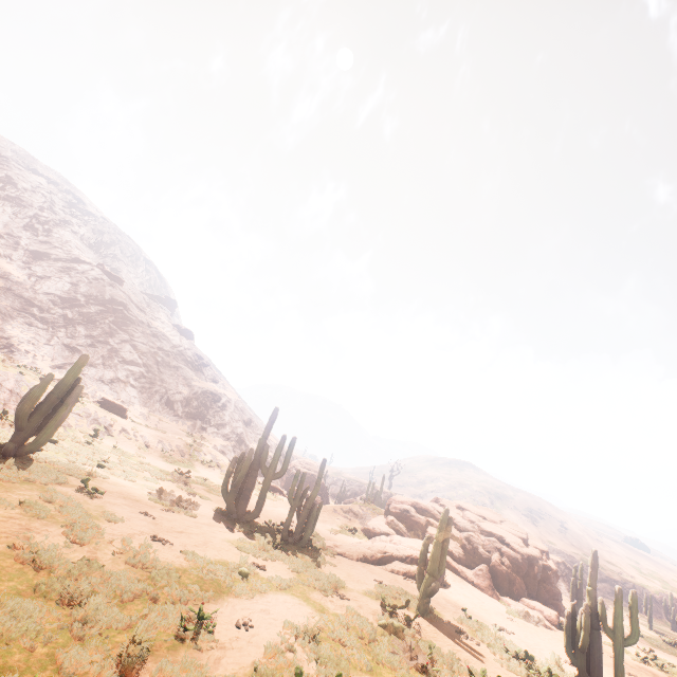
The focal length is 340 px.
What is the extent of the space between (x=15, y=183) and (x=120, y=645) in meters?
82.1

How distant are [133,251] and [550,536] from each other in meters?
104

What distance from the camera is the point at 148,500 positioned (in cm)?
1375

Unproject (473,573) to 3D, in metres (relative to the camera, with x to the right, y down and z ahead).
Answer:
(8.26, 14.42, 20.73)

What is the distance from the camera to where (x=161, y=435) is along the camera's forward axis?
2838 cm

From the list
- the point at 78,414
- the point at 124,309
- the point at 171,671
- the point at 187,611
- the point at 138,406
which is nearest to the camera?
the point at 171,671

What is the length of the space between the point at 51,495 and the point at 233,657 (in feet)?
23.0

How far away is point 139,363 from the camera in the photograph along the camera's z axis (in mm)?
43781

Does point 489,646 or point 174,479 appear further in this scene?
point 174,479

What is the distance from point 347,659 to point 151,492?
11087mm

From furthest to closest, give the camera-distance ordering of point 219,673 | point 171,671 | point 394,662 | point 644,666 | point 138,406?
point 138,406 > point 644,666 > point 394,662 > point 219,673 > point 171,671

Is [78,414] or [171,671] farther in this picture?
[78,414]

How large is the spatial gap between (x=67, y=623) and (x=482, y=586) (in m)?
21.9

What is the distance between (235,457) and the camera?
1673cm

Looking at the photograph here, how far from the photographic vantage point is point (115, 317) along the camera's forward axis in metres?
46.9

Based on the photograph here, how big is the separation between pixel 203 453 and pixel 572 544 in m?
70.0

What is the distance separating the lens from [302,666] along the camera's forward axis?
233 inches

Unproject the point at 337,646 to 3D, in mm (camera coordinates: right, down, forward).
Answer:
(-12, 6740, 7398)

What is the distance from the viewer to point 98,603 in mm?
5922

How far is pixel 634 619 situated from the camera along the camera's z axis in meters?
10.5

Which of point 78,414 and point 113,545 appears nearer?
point 113,545

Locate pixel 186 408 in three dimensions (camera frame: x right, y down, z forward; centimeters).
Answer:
(-1970, 913, 4394)

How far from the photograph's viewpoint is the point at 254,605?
7.73 m
